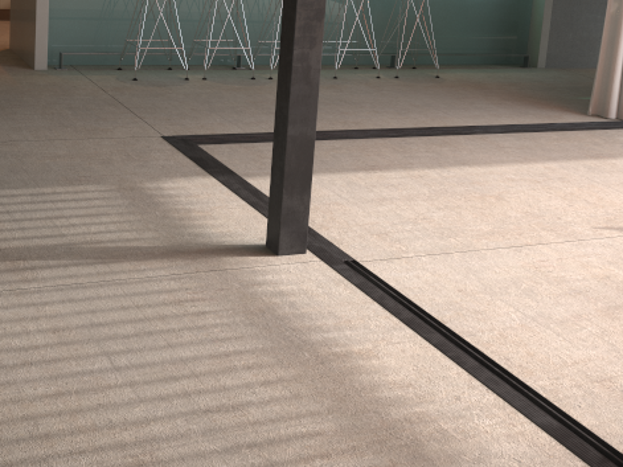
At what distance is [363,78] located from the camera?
27.4ft

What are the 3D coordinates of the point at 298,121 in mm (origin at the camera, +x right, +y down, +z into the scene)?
(-50, -427, 4436)

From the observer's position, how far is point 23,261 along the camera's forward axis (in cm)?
435

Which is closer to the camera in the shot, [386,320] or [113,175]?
[386,320]

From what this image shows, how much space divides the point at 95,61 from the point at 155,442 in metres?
5.30

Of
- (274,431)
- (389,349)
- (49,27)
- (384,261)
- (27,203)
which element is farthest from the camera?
(49,27)

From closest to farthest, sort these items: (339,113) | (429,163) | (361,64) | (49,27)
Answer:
(429,163) → (339,113) → (49,27) → (361,64)

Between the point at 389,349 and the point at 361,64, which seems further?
the point at 361,64

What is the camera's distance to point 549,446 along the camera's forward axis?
10.6 feet

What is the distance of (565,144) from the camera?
689 cm

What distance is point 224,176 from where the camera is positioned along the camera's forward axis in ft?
18.4

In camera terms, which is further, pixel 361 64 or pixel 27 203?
pixel 361 64

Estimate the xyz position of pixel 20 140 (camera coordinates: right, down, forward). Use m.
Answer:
(-1.45, -0.47, 5.98)

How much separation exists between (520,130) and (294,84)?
3050 mm

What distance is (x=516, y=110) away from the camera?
7677mm

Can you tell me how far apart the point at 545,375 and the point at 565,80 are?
5.64 meters

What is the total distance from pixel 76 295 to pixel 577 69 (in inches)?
253

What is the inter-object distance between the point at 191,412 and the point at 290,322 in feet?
2.39

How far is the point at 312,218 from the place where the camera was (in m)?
5.14

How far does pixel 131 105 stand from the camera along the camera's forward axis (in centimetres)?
695

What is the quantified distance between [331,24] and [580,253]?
13.9ft

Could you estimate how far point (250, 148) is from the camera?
625 cm

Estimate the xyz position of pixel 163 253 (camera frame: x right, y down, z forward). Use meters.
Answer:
(-0.56, 0.07, 4.53)
